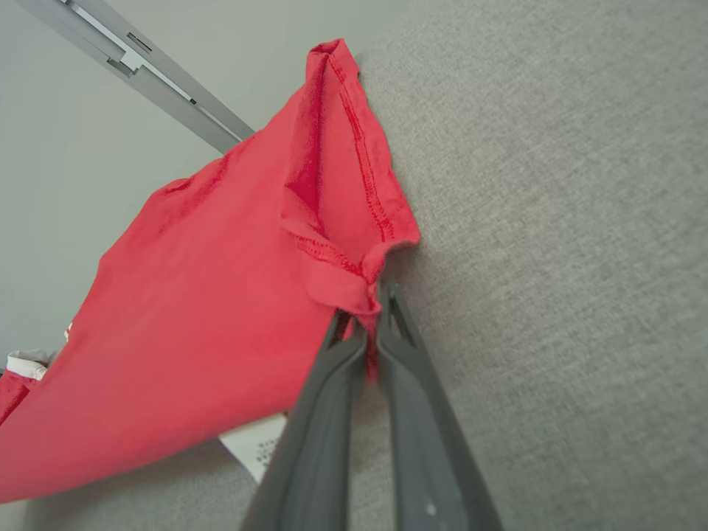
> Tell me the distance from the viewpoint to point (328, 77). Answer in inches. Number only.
9.5
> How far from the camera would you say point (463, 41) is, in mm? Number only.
206
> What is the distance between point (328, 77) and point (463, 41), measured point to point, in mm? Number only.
88
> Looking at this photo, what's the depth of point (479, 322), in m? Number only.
0.123
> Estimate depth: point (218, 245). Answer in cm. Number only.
21.8
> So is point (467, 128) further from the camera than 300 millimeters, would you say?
No.
